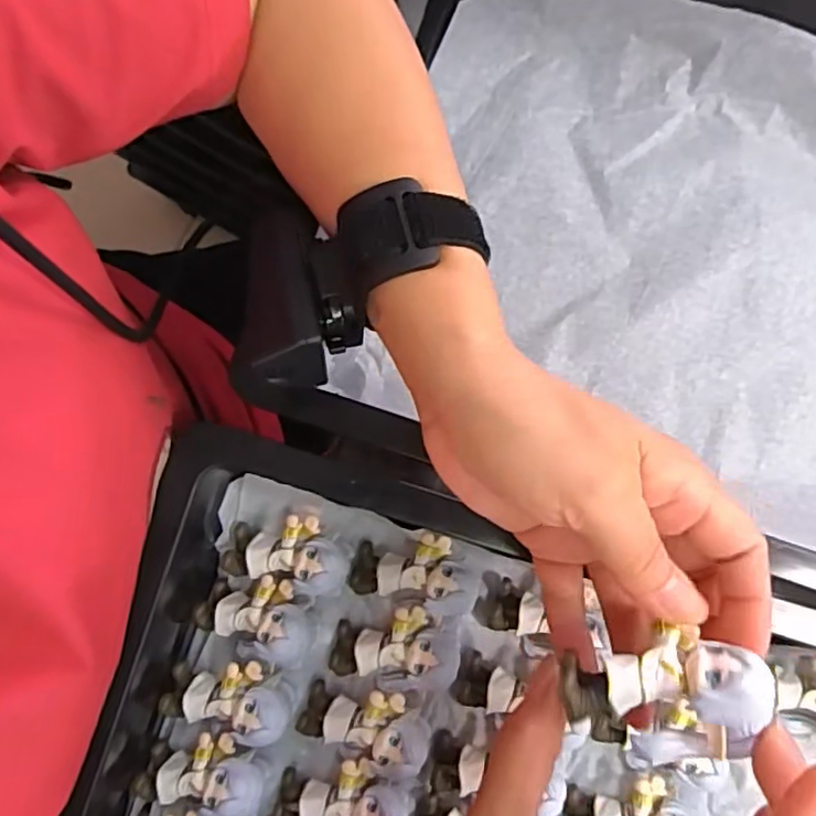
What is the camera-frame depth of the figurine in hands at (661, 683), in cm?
21.3
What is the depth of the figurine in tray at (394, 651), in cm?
33.6
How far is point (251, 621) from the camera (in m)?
0.325
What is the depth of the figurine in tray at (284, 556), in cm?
34.3
